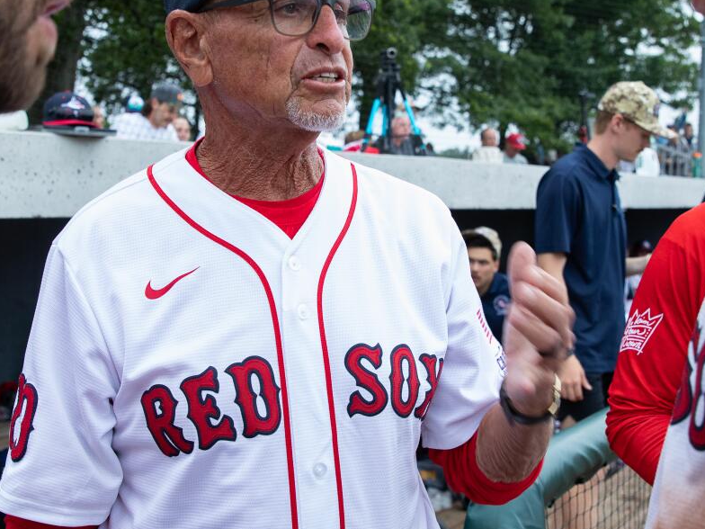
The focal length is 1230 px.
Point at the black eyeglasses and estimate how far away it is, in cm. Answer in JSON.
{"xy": [307, 11], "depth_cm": 120.1}
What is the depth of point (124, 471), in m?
1.070
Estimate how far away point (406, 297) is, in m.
1.129
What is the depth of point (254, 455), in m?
1.032
